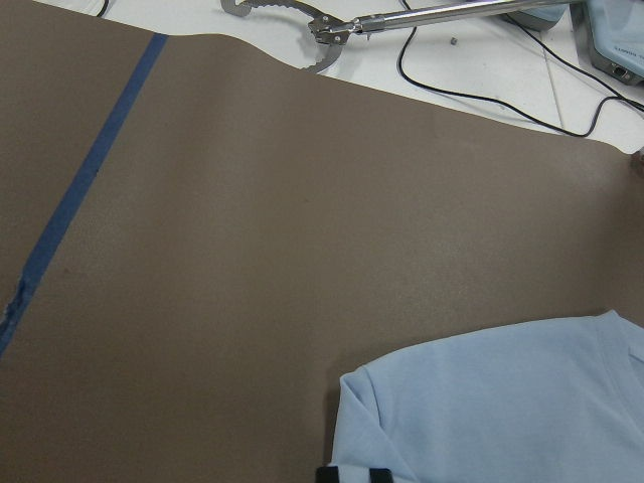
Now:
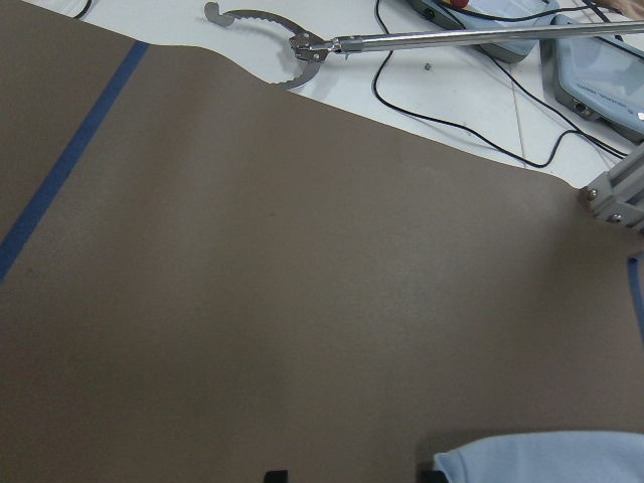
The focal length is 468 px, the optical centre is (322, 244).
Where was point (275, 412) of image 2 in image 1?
[325, 405]
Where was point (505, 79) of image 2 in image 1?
[537, 48]
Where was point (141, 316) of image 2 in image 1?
[180, 312]
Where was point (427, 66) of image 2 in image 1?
[453, 41]
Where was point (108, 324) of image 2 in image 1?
[147, 322]
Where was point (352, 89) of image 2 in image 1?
[377, 69]
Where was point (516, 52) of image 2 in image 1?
[546, 19]
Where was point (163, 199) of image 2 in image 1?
[194, 191]
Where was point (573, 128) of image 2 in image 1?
[613, 94]
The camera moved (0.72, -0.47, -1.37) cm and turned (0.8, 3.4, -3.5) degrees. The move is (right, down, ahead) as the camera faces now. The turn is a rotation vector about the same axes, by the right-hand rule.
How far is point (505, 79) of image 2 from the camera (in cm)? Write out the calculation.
Same point in image 1: (537, 48)
Lens distortion: small
Without the rotation = (537, 48) rotated by (-0.8, -3.4, 3.5) degrees = (514, 73)
Disparity in x = 514 − 505 = 9 px, too small to triangulate
Depth ≈ 66.4 cm
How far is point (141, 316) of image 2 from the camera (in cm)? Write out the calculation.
Same point in image 1: (180, 312)
Lens distortion: small
Without the rotation = (180, 312) rotated by (-0.8, -3.4, 3.5) degrees = (145, 310)
Disparity in y = 310 − 316 = -6 px, too small to triangulate
Depth ≈ 23.4 cm
